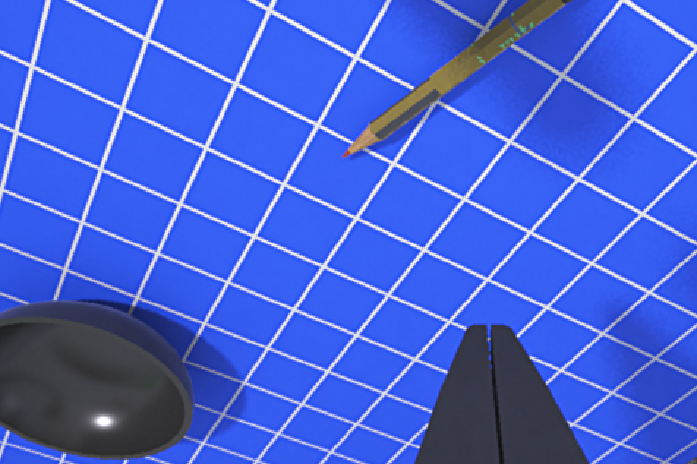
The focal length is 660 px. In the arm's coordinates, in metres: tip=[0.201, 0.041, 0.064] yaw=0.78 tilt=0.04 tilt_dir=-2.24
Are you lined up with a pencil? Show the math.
Pencil: pixel (476, 54)
Going straight down, the gripper lands at: (481, 87)
Error right in the picture ≈ -0.001 m
Error up in the picture ≈ 0.014 m
Picture right, in the arm's axes = (cos(yaw), sin(yaw)) = (cos(0.78), sin(0.78)) = (0.711, 0.703)
Picture up, in the arm's axes = (-sin(yaw), cos(yaw)) = (-0.703, 0.711)
Move = error right × picture right + error up × picture up = -0.001 × (0.711, 0.703) + 0.014 × (-0.703, 0.711) = (-0.011, 0.009) m
New position = tip + move = (0.201, 0.041) + (-0.011, 0.009) = (0.190, 0.050) m
Distance to move = √((-0.011)² + 0.009²) = 0.014 m
Lined up (within 0.02 m)? 0.014 < 0.02, so yes
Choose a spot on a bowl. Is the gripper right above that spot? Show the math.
Bowl: pixel (78, 379)
Going straight down, the gripper lands at: (481, 87)
Error right in the picture ≈ -0.169 m
Error up in the picture ≈ -0.145 m
Picture right, in the arm's axes = (cos(yaw), sin(yaw)) = (cos(0.78), sin(0.78)) = (0.711, 0.703)
Picture up, in the arm's axes = (-sin(yaw), cos(yaw)) = (-0.703, 0.711)
Move = error right × picture right + error up × picture up = -0.169 × (0.711, 0.703) + (-0.145) × (-0.703, 0.711) = (-0.018, -0.222) m
New position = tip + move = (0.201, 0.041) + (-0.018, -0.222) = (0.183, -0.181) m
Distance to move = √((-0.018)² + (-0.222)²) = 0.223 m
Lined up (within 0.02 m)? 0.223 ≥ 0.02, so no
